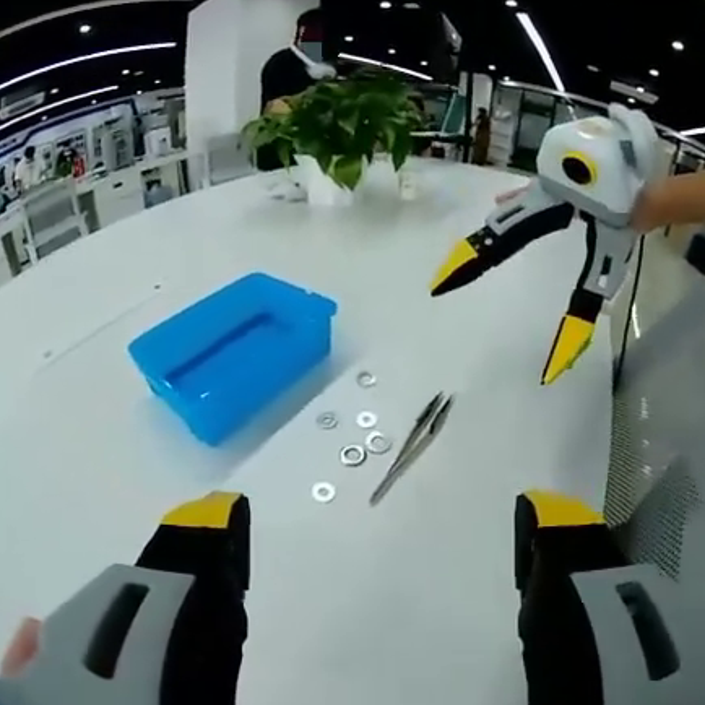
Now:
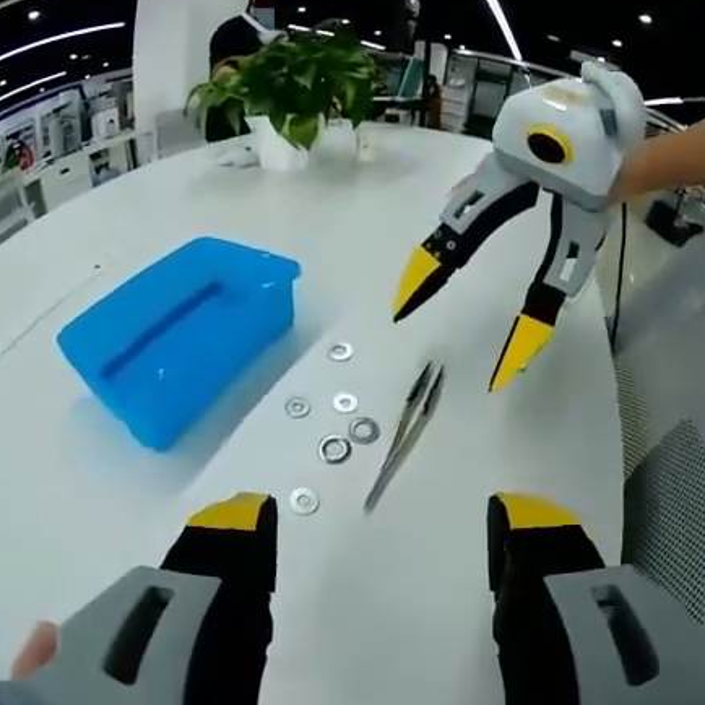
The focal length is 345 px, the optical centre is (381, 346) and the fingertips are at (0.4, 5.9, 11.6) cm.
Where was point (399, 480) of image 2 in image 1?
[403, 483]
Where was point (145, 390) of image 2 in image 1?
[203, 397]
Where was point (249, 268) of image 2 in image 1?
[294, 304]
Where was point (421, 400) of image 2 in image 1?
[429, 422]
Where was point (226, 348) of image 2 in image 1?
[273, 370]
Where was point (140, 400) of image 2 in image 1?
[199, 404]
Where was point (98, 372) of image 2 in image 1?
[162, 378]
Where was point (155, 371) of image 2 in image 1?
[211, 382]
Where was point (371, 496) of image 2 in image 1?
[377, 494]
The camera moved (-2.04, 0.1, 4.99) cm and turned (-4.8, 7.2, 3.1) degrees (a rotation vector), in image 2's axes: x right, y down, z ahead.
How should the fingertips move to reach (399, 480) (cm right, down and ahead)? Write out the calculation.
Same point in image 1: (403, 483)
Lens distortion: small
Without the rotation = (403, 483) rotated by (4.8, -7.2, -3.1) degrees = (366, 450)
Disparity in x = 366 - 399 = -33 px
Pixels from centre = 366 - 381 = -15 px
Depth = (focal length * move right - pixels from centre * move ahead) / disparity = (345 * (-2.04) - (-15) * 4.99) / (-33) = (-703.8 - (-74.85)) / (-33) = -628.95 / (-33) = 19.1 cm
Right of the camera ~ 1.1 cm
Down from the camera ~ 7.8 cm
Offset = (right, down, depth) - fingertips = (1.1, 7.8, 19.1) - (0.4, 5.9, 11.6) = (0.7, 1.9, 7.5) cm
Would closing now pinch that exact spot? no
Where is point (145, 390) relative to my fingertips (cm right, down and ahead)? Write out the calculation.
Same point in image 1: (203, 397)
Lens distortion: too large to triangulate
Depth by eye ~ 14.9 cm
Right of the camera ~ -12.3 cm
Down from the camera ~ 2.3 cm
Offset = (right, down, depth) - fingertips = (-12.3, 2.3, 14.9) - (0.4, 5.9, 11.6) = (-12.7, -3.6, 3.3) cm
Would closing now pinch that exact spot? no
